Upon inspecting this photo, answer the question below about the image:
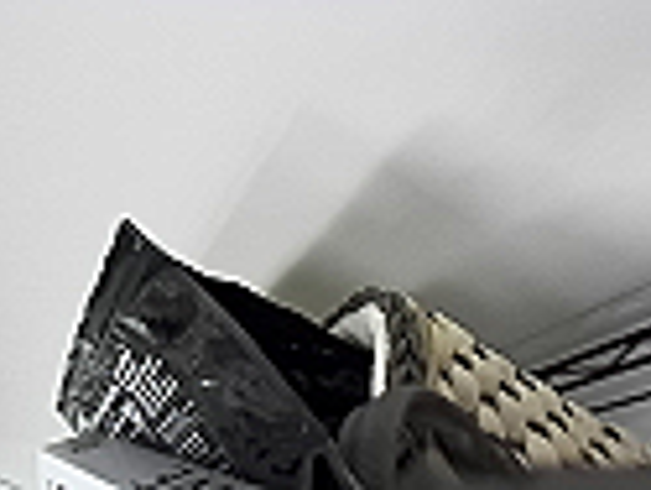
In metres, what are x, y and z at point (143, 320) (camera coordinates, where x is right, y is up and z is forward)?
(-0.095, -0.039, 0.228)

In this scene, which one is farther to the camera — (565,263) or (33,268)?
(33,268)

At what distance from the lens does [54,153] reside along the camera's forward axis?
0.357m

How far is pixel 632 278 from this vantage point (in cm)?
32.6

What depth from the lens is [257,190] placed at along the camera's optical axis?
34.1 centimetres

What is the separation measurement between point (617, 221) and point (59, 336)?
1.941 ft

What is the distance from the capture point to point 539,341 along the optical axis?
380 mm

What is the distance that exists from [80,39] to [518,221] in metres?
0.317

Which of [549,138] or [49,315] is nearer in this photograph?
[549,138]

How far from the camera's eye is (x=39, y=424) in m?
0.789

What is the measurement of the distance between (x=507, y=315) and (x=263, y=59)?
26.3 cm

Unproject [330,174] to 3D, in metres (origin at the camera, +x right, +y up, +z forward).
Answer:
(0.003, 0.049, 0.320)

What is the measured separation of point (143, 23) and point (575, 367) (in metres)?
0.374

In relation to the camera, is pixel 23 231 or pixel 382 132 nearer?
pixel 382 132

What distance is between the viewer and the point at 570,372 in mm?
343

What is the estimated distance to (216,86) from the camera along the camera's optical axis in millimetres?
295

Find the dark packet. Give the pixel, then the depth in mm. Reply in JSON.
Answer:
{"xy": [179, 367], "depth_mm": 229}

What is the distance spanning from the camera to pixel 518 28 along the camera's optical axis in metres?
0.243
